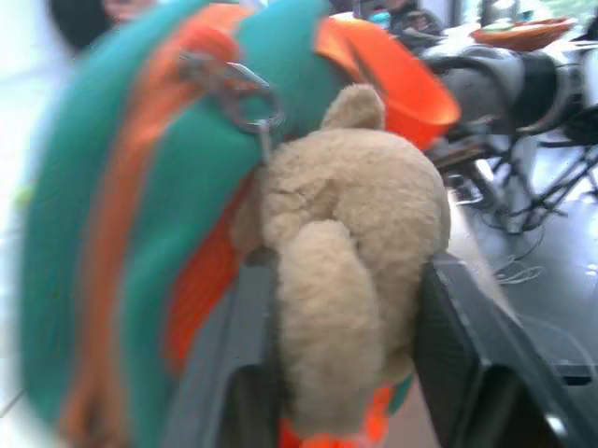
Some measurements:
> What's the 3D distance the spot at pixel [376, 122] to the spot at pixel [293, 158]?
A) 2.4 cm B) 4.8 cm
A)
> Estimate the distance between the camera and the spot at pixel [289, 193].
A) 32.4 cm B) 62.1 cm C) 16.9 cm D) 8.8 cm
D)
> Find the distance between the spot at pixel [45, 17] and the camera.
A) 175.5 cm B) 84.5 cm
B)
